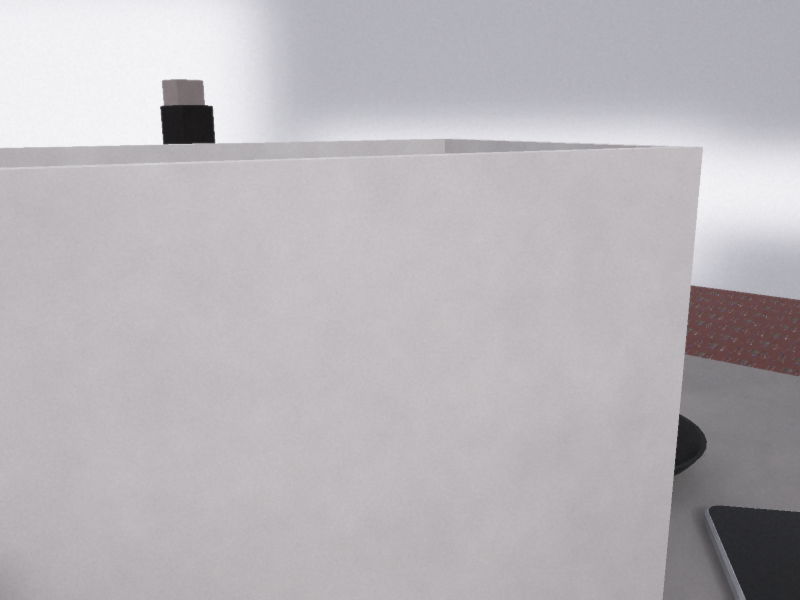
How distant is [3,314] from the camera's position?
194mm

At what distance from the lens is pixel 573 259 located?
282 millimetres

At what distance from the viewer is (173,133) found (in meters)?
2.714

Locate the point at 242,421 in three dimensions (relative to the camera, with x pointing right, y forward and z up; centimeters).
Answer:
(-5.0, 23.2, -3.9)

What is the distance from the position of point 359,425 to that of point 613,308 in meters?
0.117

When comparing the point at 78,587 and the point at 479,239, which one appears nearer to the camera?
the point at 78,587

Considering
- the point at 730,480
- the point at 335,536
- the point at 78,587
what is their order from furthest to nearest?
the point at 730,480 → the point at 335,536 → the point at 78,587

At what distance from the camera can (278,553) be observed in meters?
0.248

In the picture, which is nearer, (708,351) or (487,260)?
(487,260)

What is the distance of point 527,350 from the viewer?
0.281 meters

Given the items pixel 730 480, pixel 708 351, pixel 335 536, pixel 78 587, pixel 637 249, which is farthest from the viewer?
pixel 708 351

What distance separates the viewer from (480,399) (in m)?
0.275

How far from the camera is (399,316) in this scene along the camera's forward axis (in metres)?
0.251

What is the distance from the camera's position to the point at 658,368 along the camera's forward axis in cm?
31.7

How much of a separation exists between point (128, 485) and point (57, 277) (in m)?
0.066

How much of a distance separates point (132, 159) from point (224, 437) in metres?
0.205

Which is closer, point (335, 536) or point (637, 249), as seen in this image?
point (335, 536)

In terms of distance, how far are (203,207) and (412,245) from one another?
0.071 meters

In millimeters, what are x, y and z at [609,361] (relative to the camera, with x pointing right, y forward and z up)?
(87, 302, -25)

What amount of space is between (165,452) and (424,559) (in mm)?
112

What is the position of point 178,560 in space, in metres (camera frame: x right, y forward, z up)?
(-0.070, 0.232, -0.083)

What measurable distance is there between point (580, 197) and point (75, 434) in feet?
0.628

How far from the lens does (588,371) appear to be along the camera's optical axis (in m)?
0.298
